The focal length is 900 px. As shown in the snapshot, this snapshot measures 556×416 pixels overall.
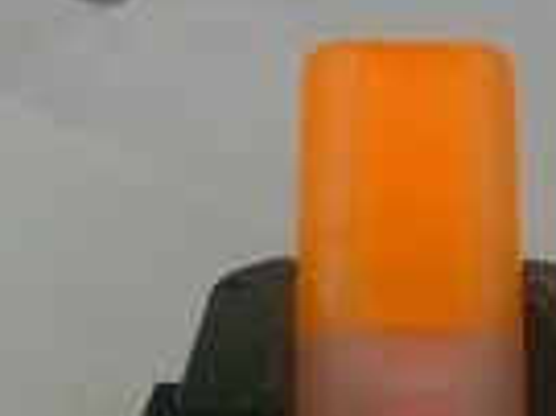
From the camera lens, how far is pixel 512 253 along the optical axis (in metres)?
0.098

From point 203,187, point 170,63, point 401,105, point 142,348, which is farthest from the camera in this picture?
point 170,63

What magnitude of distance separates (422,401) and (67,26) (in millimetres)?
174

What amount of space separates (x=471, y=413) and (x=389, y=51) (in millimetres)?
44

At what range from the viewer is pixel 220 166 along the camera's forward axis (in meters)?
0.204

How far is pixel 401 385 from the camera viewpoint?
0.294ft

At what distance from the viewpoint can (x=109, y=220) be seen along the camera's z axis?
0.648 feet

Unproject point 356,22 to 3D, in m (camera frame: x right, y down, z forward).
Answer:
(0.020, -0.046, 0.228)

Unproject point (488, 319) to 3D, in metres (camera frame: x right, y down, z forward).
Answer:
(0.022, 0.012, 0.092)

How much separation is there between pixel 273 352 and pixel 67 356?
0.106 m

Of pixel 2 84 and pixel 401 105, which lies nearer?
pixel 401 105

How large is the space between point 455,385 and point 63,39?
17.1 cm

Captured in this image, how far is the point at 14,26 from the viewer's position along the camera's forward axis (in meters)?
0.237

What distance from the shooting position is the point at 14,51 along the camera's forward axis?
9.12 inches

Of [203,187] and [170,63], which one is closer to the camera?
[203,187]

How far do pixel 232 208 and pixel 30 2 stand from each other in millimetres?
89

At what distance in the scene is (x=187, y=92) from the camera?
0.219m

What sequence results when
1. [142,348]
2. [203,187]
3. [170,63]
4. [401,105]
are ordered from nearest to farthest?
[401,105] → [142,348] → [203,187] → [170,63]

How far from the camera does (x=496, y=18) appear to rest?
8.87 inches

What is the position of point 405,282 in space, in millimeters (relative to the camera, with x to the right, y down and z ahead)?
(14, 8, 93)

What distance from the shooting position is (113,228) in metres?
0.196
